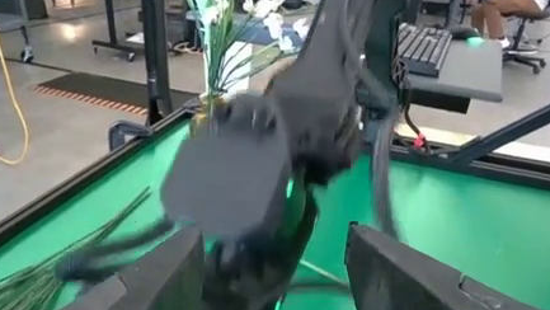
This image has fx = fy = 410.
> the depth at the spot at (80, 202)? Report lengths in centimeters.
The camera is 54.6 centimeters from the spot at (80, 202).
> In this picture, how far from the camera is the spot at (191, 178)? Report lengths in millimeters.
The depth is 194 millimeters.
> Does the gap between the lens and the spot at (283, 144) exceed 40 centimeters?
no
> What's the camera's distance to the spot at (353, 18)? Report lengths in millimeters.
Approximately 319 millimeters.
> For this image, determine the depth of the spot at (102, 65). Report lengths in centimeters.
The spot at (102, 65) sits about 393.2 centimeters away.
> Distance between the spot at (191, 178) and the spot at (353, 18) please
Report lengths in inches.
~7.7 inches
